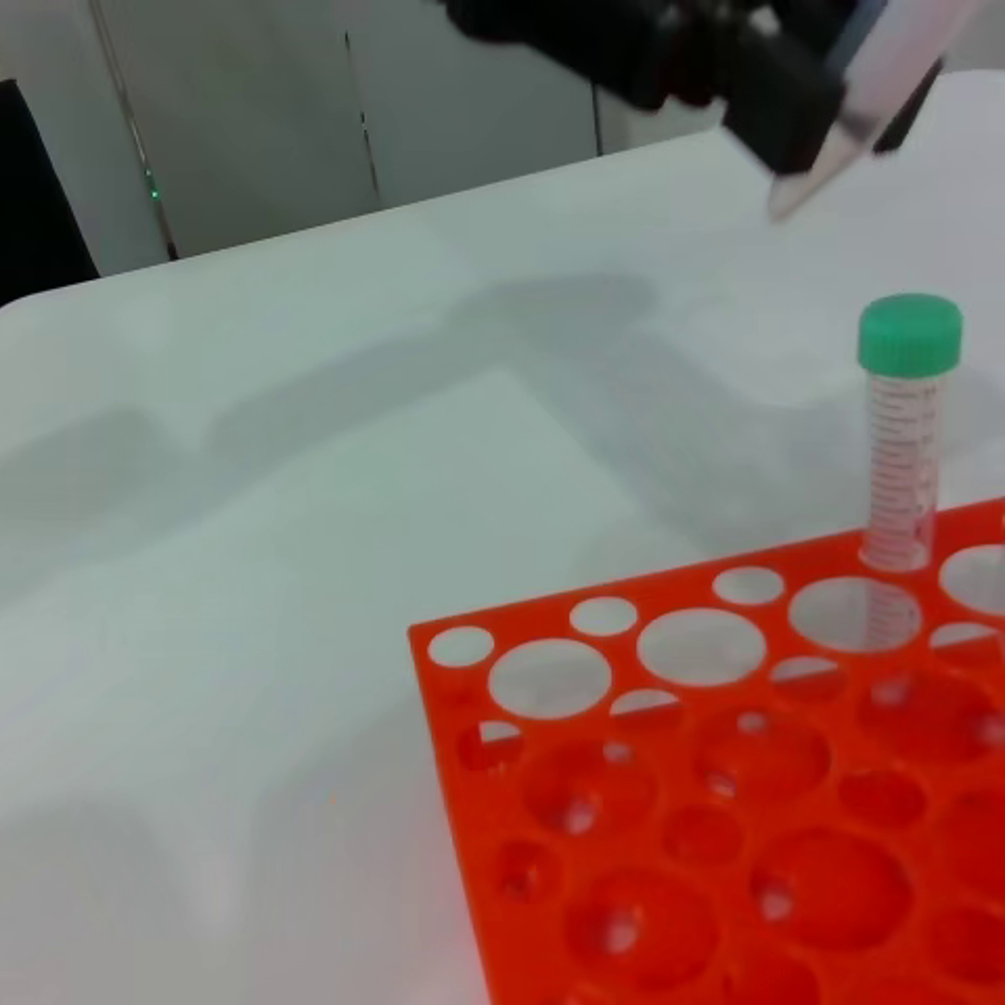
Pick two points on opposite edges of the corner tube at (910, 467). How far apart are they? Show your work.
Physical size ≈ 6.7 cm
Edges: (910, 294), (910, 570)
Size in pixels = 570 − 294 = 276 px
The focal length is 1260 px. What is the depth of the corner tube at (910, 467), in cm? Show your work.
Distance = focal length × physical size ÷ size in pixels = 1260 × 6.7 ÷ 276 = 30.6 cm
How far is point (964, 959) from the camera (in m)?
0.23
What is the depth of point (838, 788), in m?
0.26
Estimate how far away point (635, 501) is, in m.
0.46
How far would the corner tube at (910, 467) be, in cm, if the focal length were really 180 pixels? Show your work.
Distance = focal length × physical size ÷ size in pixels = 180 × 6.7 ÷ 276 = 4.4 cm
